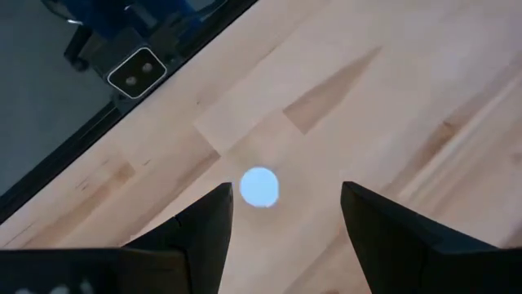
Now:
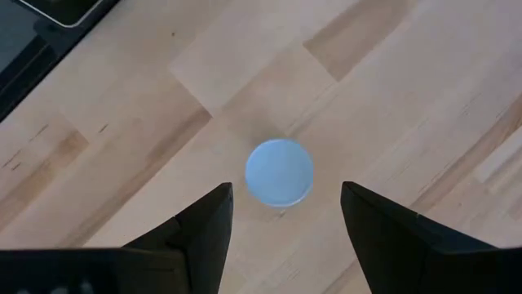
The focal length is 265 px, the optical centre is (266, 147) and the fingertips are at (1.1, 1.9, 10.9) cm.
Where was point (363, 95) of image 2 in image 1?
[320, 144]
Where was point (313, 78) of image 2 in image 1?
[288, 132]
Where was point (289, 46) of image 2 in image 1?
[272, 111]
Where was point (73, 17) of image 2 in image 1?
[137, 92]
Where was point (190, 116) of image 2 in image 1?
[205, 155]
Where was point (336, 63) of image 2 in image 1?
[302, 123]
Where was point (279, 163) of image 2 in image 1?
[263, 184]
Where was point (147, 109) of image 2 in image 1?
[177, 150]
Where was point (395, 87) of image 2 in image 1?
[340, 139]
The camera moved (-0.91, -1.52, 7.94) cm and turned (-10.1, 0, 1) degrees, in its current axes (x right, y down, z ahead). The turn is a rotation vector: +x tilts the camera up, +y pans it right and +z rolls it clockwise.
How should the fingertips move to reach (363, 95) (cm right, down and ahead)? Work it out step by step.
Same point in image 1: (320, 144)
Lens distortion: small
Without the rotation = (320, 144) rotated by (10.1, 0, -1) degrees = (321, 96)
Disparity in x = 321 - 363 = -42 px
Pixels from centre = 321 - 266 = 55 px
Depth = (focal length · move right - pixels from centre · move ahead) / disparity = (265 · (-0.91) - 55 · 7.94) / (-42) = (-241.15 - 436.7) / (-42) = -677.85 / (-42) = 16.1 cm
Right of the camera = (x - centre x) · depth / focal length = (363 - 266) · 16.1 / 265 = 5.9 cm
Down from the camera = (y - centre y) · depth / focal length = (95 - 147) · 16.1 / 265 = -3.2 cm
Offset = (right, down, depth) - fingertips = (5.9, -3.2, 16.1) - (1.1, 1.9, 10.9) = (4.8, -5.1, 5.2) cm
Between the fingers? no
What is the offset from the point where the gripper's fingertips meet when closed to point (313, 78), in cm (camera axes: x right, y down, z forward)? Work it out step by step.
Same point in image 1: (288, 132)
Lens distortion: small
Without the rotation = (288, 132) rotated by (10.1, 0, -1) degrees = (288, 84)
Disparity in x = 288 - 313 = -25 px
Pixels from centre = 288 - 266 = 22 px
Depth = (focal length · move right - pixels from centre · move ahead) / disparity = (265 · (-0.91) - 22 · 7.94) / (-25) = (-241.15 - 174.68) / (-25) = -415.83 / (-25) = 16.6 cm
Right of the camera = (x - centre x) · depth / focal length = (313 - 266) · 16.6 / 265 = 2.9 cm
Down from the camera = (y - centre y) · depth / focal length = (78 - 147) · 16.6 / 265 = -4.3 cm
Offset = (right, down, depth) - fingertips = (2.9, -4.3, 16.6) - (1.1, 1.9, 10.9) = (1.8, -6.2, 5.7) cm
Between the fingers? no
